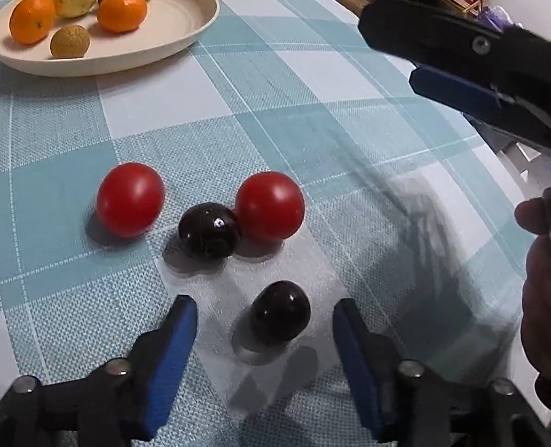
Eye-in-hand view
The spot at pixel (218, 53) is more remote from the camera than the spot at pixel (70, 115) by 78 millimeters.
In the comparison between the spot at pixel (226, 346) and the spot at pixel (498, 297), the closer to the camera is the spot at pixel (226, 346).
The spot at pixel (433, 217) lies at roughly 244 millimeters from the camera.
The camera is separated from the cream plate at (178, 29) by 272 millimeters.
Measured from the camera, the closer of the spot at pixel (306, 251) and the spot at pixel (406, 225) is the spot at pixel (306, 251).
A straight line from the spot at pixel (226, 346) to the cream plate at (178, 29) would be 289 millimeters long.
Straight-line distance, the spot at pixel (498, 297) to the spot at pixel (406, 225): 109 millimeters.
